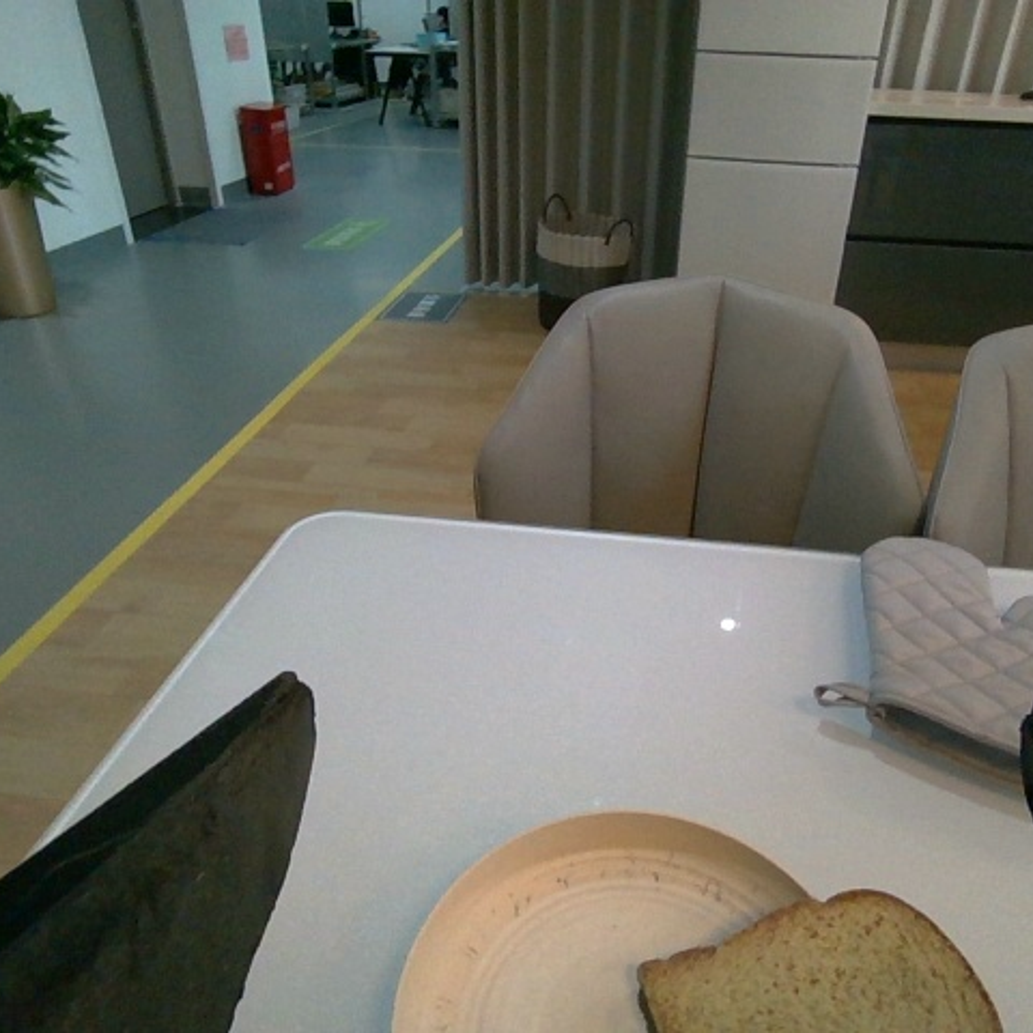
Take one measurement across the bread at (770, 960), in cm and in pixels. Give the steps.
Physical size ≈ 14.2 cm
Opposite edges: (651, 960), (965, 960)
Size in the image = 965 - 651 = 314 px
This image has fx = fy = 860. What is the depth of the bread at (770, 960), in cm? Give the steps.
Distance from the camera = focal length · physical size / size in the image = 860 · 14.2 / 314 = 38.9 cm
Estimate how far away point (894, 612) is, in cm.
65.6
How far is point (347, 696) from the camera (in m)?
0.616
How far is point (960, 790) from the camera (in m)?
0.539
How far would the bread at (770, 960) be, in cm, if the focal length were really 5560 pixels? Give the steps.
Distance from the camera = focal length · physical size / size in the image = 5560 · 14.2 / 314 = 251.4 cm
